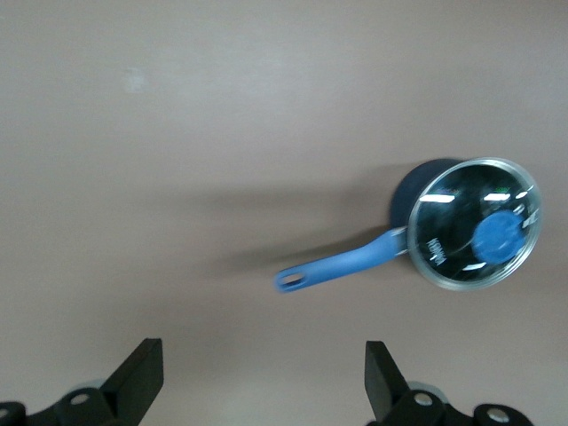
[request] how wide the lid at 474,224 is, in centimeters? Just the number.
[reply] 16.9
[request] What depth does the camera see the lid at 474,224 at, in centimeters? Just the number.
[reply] 41.3
